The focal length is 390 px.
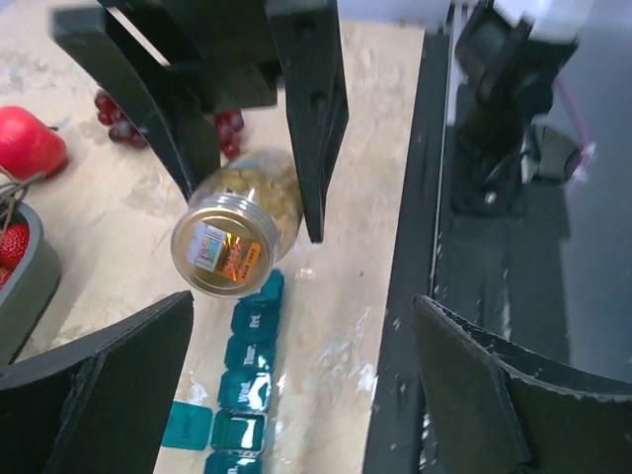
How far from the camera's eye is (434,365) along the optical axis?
0.389ft

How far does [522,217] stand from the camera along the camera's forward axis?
14.91 inches

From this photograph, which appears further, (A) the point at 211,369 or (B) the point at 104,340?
(A) the point at 211,369

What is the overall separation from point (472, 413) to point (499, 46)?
314 millimetres

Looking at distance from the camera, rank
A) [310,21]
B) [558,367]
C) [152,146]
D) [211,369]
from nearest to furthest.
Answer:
1. [558,367]
2. [310,21]
3. [152,146]
4. [211,369]

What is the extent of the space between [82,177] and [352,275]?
1.092 feet

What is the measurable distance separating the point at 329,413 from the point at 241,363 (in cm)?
7.9

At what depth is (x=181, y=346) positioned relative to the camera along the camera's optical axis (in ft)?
0.44

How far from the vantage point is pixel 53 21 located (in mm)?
131

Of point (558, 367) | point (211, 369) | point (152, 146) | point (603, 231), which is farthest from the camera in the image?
point (603, 231)

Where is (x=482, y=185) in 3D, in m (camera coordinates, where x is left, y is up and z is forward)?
(-0.164, 0.056, 0.394)

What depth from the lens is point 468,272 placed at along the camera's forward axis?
0.35m

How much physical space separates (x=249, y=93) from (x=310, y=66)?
0.07 meters

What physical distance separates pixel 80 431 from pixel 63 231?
39.9 cm

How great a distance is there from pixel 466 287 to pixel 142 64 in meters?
0.30

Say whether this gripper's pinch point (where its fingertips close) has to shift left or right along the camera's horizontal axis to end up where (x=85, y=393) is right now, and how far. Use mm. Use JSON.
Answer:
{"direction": "left", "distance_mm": 41}

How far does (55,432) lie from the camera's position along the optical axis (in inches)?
2.77

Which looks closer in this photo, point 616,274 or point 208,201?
point 208,201

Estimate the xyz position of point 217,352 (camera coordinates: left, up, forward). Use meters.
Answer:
(0.090, -0.096, 0.331)

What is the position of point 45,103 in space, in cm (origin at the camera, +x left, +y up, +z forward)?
(37.4, 18.5, 51.4)

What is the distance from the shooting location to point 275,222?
0.519ft

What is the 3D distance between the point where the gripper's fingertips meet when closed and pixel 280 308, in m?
0.21

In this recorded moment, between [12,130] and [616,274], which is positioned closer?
[616,274]

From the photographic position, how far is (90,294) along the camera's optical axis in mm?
364

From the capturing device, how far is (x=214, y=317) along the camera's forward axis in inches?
13.67

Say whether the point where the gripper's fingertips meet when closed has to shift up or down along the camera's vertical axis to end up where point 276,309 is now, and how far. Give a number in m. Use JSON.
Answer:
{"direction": "down", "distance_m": 0.034}

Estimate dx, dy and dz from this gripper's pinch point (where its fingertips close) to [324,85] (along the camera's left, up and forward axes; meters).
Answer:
(-0.009, 0.086, 0.004)
